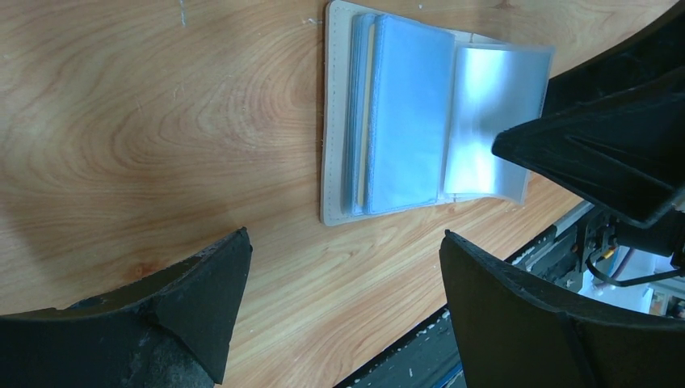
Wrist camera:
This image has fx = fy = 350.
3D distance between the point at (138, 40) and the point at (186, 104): 25 millimeters
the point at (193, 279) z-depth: 92 millimeters
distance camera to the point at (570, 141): 169 millimeters
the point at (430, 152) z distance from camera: 196 millimeters
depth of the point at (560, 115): 169 millimeters
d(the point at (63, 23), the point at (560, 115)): 201 millimeters
